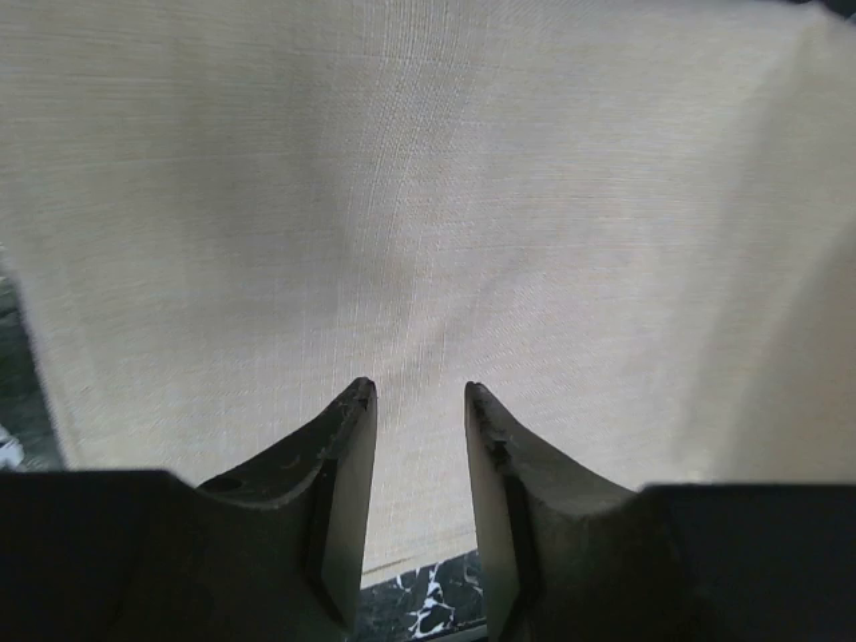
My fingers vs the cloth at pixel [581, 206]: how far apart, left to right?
5.6cm right

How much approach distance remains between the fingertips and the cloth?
around 7.2cm

